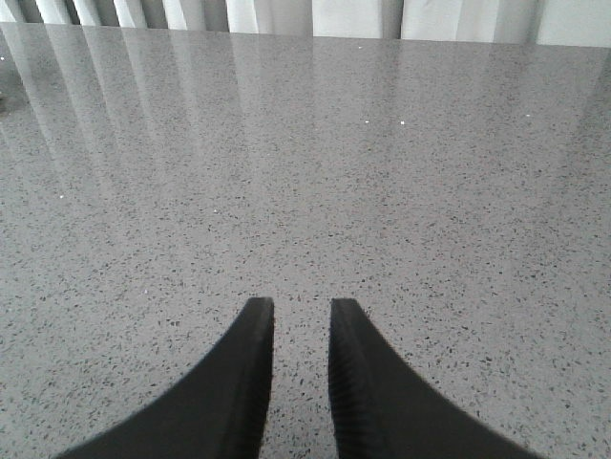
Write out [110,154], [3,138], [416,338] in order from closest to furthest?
1. [416,338]
2. [110,154]
3. [3,138]

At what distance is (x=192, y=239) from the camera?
1.193 feet

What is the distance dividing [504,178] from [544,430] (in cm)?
22.1

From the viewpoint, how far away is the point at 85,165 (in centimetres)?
44.6

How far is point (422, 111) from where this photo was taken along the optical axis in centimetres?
49.6

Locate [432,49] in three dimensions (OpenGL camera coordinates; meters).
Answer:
(0.162, 0.222, -0.615)

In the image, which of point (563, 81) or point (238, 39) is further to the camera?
point (238, 39)

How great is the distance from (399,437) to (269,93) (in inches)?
20.11

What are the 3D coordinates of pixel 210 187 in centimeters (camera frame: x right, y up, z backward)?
(-8.7, 2.8, -41.3)

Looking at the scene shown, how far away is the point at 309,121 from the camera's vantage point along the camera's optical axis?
1.611ft

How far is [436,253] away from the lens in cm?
34.2

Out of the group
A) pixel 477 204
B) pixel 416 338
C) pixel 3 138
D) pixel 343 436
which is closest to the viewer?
pixel 343 436

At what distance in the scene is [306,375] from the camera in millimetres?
274

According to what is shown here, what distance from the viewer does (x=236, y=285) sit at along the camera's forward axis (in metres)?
0.328

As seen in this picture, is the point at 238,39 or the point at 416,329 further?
the point at 238,39

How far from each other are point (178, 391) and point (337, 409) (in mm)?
46

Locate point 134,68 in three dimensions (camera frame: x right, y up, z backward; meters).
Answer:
(-0.228, 0.196, -0.612)

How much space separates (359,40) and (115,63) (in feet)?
1.084

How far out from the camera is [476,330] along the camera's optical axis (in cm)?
29.2

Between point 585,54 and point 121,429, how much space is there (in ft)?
2.230

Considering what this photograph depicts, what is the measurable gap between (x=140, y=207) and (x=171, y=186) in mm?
33

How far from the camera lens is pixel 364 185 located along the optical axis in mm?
405

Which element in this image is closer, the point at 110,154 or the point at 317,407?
the point at 317,407
